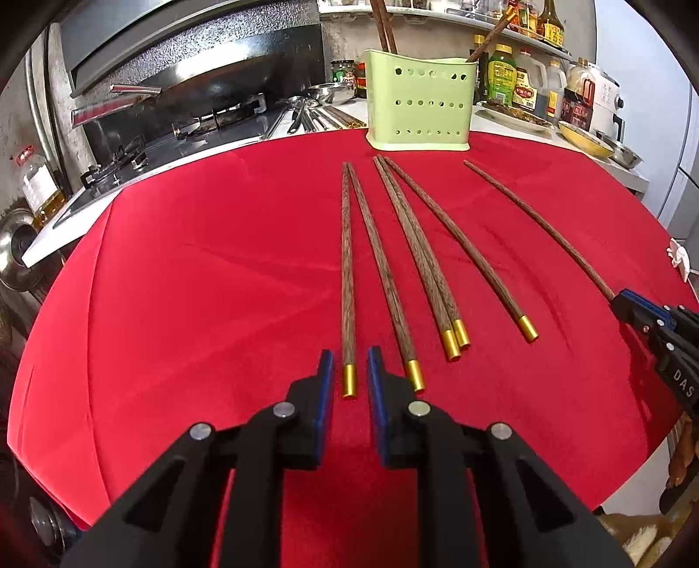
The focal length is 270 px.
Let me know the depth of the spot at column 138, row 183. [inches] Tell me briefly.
In this image, the depth of the spot at column 138, row 183 is roughly 14.0 in.
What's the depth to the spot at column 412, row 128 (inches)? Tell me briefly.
Looking through the camera, the spot at column 412, row 128 is about 11.2 in away.
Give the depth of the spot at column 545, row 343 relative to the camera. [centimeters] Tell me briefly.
The estimated depth of the spot at column 545, row 343 from the camera is 12.8 cm.
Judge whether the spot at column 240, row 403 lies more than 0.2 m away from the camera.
No
